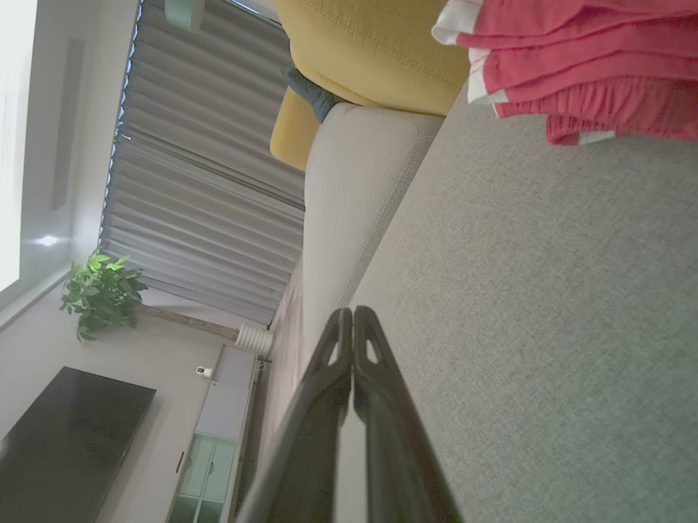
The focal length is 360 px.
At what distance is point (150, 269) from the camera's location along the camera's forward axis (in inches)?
161.11

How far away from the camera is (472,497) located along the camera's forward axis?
174 millimetres

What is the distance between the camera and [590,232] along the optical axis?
16.8 centimetres

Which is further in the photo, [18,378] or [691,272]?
[18,378]

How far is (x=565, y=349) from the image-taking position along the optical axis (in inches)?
6.24

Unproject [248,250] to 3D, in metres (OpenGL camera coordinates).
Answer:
(-1.150, 0.125, -4.115)

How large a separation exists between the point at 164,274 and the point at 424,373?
4.470 m

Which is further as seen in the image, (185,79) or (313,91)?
(185,79)

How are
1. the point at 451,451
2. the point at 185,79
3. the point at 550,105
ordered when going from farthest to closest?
the point at 185,79
the point at 451,451
the point at 550,105

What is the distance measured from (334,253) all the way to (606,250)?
628 millimetres

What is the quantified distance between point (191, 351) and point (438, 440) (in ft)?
12.297

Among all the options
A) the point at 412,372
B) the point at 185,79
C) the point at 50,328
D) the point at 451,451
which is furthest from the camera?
the point at 185,79

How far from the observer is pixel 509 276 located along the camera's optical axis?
0.673 ft

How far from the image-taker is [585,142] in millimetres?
185

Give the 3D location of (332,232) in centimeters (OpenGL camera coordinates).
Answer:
(-3.7, 6.6, -82.3)

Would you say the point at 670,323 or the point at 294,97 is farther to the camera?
the point at 294,97

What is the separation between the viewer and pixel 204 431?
2445mm

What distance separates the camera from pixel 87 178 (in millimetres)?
3655

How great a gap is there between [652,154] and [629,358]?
89 millimetres

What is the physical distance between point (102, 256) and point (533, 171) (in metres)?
4.152

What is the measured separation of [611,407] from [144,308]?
4.137 m

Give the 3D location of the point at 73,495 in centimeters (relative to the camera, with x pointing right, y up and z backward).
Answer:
(-166.3, -140.6, -197.8)

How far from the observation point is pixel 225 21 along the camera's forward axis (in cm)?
326.9
